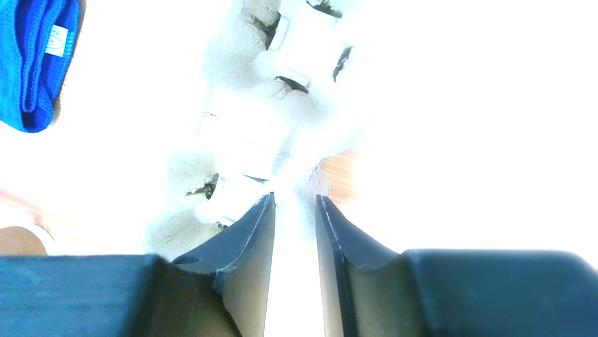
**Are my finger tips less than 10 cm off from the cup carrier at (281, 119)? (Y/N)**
Y

